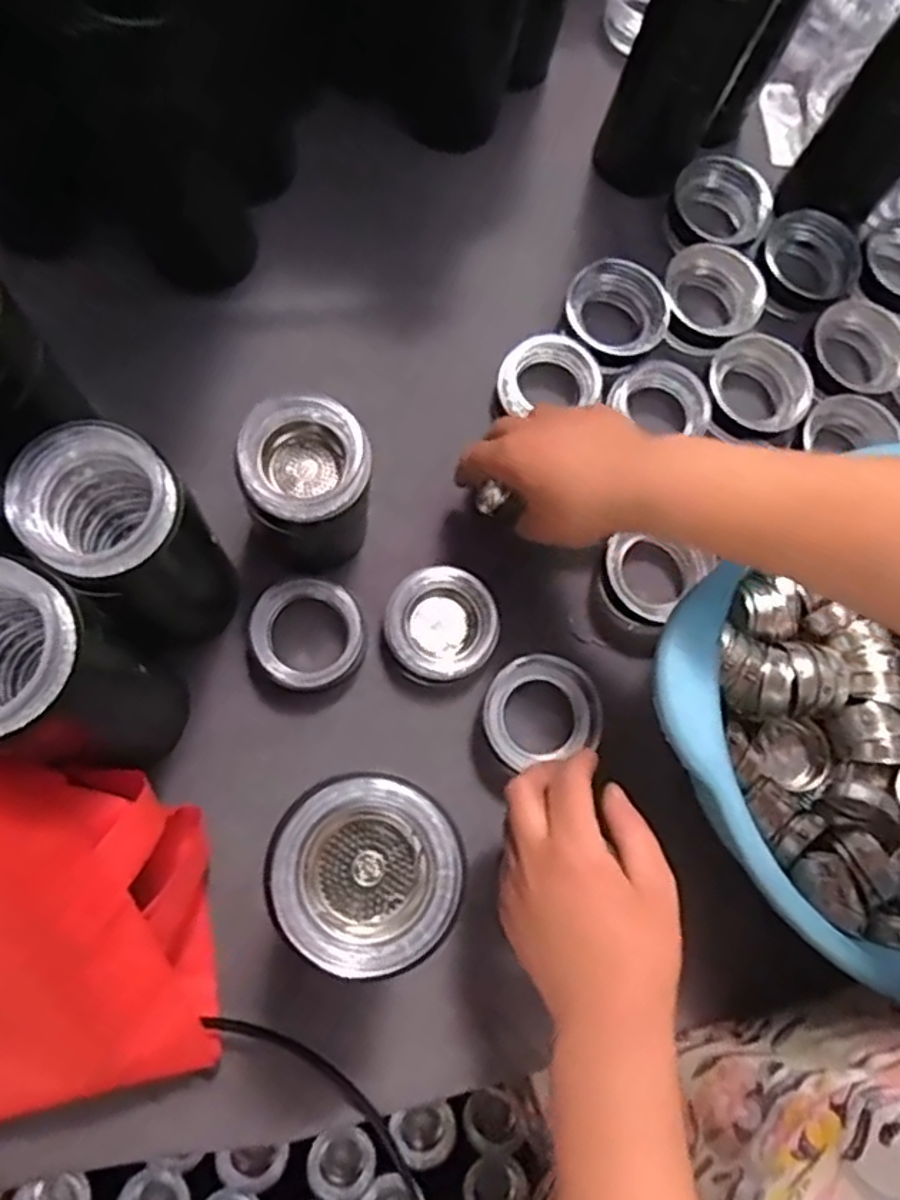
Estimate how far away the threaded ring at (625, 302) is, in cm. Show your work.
Edge pixels: (563, 310), (671, 310)
Actual size ~ 7.3 cm
Size in the image = 671 - 563 = 108 px
Focal length ~ 810 px
Depth = focal length * actual size / size in the image = 810 * 7.3 / 108 = 54.8 cm
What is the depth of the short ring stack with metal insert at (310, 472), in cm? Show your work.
Edge pixels: (305, 394), (305, 568)
Actual size ~ 9.7 cm
Size in the image = 568 - 394 = 174 px
Depth = focal length * actual size / size in the image = 810 * 9.7 / 174 = 45.2 cm
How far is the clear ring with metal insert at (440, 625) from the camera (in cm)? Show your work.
Edge pixels: (440, 565), (440, 685)
Actual size ~ 7.2 cm
Size in the image = 685 - 565 = 120 px
Depth = focal length * actual size / size in the image = 810 * 7.2 / 120 = 48.6 cm
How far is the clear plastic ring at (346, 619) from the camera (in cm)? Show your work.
Edge pixels: (247, 635), (365, 635)
Actual size ~ 6.9 cm
Size in the image = 365 - 247 = 118 px
Depth = focal length * actual size / size in the image = 810 * 6.9 / 118 = 47.4 cm
